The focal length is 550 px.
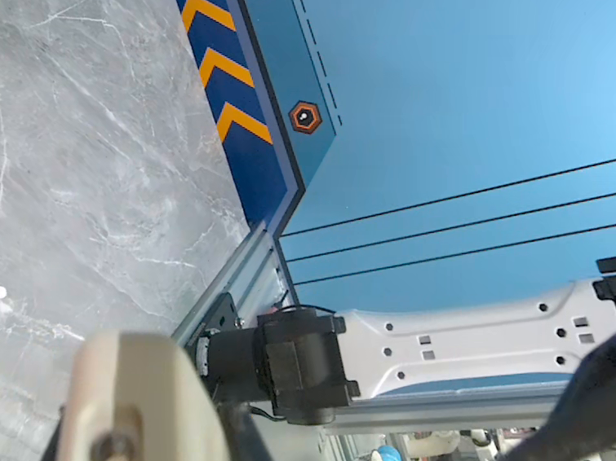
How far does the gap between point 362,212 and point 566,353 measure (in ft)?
1.27

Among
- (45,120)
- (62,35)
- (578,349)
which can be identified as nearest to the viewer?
(45,120)

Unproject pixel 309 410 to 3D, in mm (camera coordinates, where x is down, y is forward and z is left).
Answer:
(138, 517, 7)

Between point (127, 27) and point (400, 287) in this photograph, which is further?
point (400, 287)

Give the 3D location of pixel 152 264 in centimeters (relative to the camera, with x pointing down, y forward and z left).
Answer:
(3.1, 52.2, 15.0)

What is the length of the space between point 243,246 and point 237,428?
26.34 inches

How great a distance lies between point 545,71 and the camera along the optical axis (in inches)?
29.46

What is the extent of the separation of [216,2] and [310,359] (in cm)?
50.4

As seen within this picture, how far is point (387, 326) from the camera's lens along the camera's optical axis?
0.51 meters

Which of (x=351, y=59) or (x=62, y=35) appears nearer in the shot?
(x=62, y=35)

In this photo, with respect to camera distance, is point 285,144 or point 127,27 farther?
point 285,144

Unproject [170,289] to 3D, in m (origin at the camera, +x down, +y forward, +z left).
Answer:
(0.055, 0.544, 0.138)

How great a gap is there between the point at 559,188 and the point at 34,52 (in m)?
0.65

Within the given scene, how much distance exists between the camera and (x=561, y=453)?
14.7cm

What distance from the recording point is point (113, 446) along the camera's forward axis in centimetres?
6.4

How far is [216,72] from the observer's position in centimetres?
80.2

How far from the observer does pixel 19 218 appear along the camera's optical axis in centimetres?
35.3

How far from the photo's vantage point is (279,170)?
0.84m

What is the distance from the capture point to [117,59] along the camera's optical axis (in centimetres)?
52.4

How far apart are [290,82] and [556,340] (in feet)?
1.49

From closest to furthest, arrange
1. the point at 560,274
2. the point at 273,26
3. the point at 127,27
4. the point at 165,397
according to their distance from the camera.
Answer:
the point at 165,397, the point at 127,27, the point at 273,26, the point at 560,274

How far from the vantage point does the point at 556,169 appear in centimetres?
78.3

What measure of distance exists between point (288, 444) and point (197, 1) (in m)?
0.58
